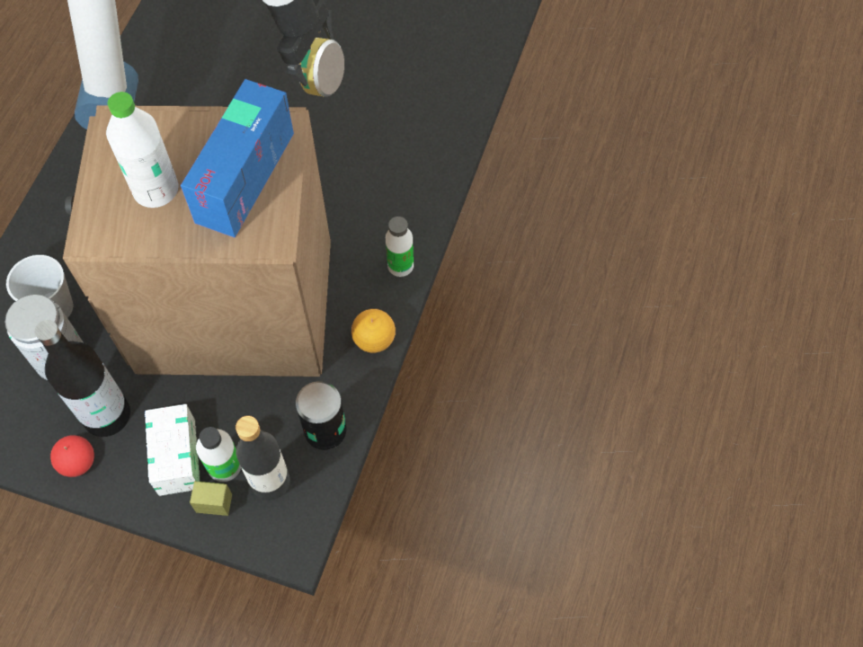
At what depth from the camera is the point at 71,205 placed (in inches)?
61.33

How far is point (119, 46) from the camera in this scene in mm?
1663

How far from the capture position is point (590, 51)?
2902 mm

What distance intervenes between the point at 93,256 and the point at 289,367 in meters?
0.395

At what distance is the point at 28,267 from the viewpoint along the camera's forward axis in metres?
1.779

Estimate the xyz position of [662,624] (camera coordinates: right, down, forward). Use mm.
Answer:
(467, 608, 2245)

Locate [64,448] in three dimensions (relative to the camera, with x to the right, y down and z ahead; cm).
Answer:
(-54.9, 18.8, 166.5)

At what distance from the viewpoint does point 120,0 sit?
2.989m

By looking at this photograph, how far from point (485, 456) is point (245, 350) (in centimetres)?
85.5

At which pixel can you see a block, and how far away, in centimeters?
(210, 498), 163.6 centimeters

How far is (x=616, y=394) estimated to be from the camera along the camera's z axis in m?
2.469

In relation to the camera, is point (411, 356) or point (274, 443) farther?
point (411, 356)

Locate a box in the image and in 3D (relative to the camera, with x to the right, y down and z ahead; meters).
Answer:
[238, 158], at (-0.246, -0.210, 1.418)

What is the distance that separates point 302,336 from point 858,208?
1.628 m

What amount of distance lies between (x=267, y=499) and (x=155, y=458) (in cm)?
17.6

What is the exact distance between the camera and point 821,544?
2317 mm

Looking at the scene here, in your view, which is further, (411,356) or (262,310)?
(411,356)

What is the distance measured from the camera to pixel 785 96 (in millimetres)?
2833

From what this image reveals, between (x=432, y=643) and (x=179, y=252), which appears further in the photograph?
(x=432, y=643)
